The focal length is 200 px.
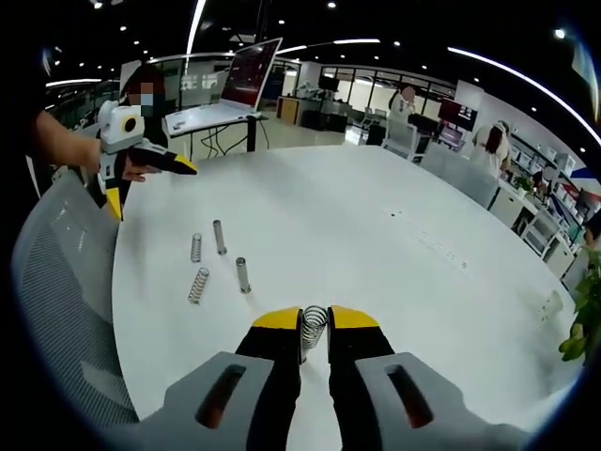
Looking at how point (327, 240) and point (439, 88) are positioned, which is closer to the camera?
point (327, 240)

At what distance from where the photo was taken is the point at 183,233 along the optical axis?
0.301 metres

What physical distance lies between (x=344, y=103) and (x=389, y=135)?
3.550 m

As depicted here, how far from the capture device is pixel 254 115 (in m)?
0.476

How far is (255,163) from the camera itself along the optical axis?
0.579 meters

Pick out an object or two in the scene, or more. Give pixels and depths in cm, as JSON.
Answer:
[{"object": "spring", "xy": [315, 325], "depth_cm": 11.3}]

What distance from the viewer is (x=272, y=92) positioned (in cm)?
499.8

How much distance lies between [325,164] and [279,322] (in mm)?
617

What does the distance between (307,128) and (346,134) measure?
3.349 feet

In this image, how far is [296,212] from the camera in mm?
400

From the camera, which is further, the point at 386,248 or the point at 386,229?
the point at 386,229

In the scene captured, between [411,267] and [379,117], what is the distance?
18.082 ft

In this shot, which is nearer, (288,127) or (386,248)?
(386,248)

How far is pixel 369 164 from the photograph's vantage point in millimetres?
737

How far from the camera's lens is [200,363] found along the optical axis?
0.151 meters

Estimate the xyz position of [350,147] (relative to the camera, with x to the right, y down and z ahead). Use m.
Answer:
(0.204, -0.362, 0.913)

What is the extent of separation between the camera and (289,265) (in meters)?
0.290

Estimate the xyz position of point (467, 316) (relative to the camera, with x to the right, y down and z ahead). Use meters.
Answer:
(0.273, 0.163, 0.233)
